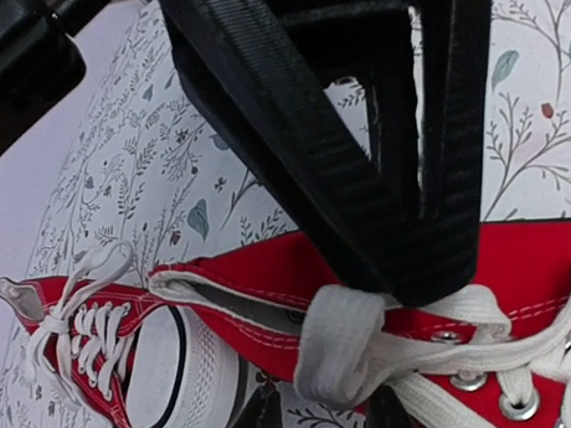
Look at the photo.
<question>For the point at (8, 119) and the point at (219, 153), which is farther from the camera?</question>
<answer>the point at (219, 153)</answer>
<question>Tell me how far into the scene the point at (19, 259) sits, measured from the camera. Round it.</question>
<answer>0.47 meters</answer>
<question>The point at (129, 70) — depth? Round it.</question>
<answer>0.52 meters</answer>
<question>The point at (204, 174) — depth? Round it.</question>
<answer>0.29 meters</answer>
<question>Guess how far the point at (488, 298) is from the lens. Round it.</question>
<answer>0.10 meters</answer>
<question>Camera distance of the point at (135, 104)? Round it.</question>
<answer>0.44 meters</answer>
